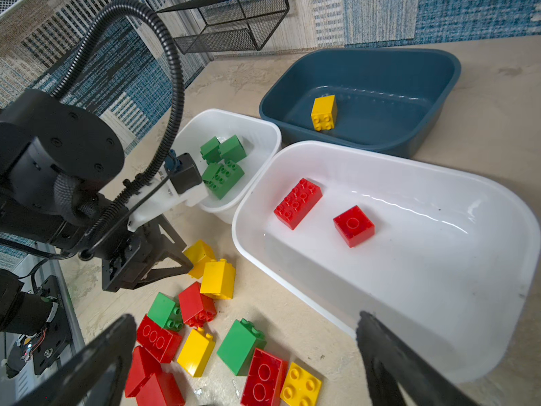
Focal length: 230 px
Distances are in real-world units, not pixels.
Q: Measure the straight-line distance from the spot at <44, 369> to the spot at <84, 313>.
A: 9.1 cm
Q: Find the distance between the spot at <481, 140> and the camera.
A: 29.6 cm
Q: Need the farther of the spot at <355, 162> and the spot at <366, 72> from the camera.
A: the spot at <366, 72>
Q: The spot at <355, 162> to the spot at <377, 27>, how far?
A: 34.5 cm
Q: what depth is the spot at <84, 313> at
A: 38.9 cm
